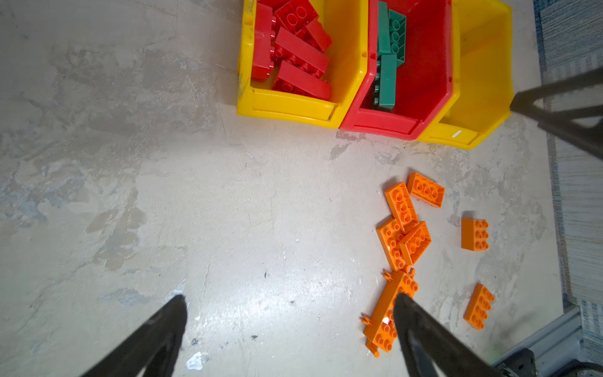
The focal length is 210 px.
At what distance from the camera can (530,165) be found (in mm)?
435

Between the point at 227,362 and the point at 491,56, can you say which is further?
the point at 491,56

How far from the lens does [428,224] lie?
33.6cm

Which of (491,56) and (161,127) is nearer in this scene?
(161,127)

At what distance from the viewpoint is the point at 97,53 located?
0.668 feet

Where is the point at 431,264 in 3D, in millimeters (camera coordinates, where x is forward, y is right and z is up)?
(336, 226, -124)

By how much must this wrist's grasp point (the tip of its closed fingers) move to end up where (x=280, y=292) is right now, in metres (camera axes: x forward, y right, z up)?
(0.160, -0.010, -0.073)

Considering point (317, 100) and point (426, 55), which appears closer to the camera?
point (317, 100)

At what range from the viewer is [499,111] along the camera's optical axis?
11.51 inches

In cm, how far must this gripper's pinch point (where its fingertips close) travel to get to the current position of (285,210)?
16.6

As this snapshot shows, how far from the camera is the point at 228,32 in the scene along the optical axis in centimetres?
24.3

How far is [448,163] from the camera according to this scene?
13.99 inches

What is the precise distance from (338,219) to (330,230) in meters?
0.017

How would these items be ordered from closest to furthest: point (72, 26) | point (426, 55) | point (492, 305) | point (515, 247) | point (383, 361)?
point (72, 26) → point (426, 55) → point (383, 361) → point (492, 305) → point (515, 247)

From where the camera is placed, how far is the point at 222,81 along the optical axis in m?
0.240

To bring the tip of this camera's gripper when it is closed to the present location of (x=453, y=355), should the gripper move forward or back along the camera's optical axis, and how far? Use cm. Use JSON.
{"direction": "back", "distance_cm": 2.9}

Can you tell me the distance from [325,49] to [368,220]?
0.701ft

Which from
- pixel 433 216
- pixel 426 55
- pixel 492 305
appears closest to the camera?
pixel 426 55

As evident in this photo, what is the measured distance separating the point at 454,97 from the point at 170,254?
1.175 ft

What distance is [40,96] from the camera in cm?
18.9

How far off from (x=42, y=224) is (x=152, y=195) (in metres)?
0.087

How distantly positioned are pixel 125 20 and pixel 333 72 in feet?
0.725

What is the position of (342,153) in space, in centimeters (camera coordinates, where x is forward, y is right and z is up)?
(28.8, 7.2, 3.6)

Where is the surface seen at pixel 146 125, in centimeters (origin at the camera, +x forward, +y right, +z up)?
(21.5, -14.5, 5.3)

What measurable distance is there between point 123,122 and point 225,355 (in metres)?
0.253

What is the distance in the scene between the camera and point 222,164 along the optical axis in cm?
23.7

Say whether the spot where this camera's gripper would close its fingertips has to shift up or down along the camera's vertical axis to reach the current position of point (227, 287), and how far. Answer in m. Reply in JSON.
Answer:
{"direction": "down", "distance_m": 0.059}
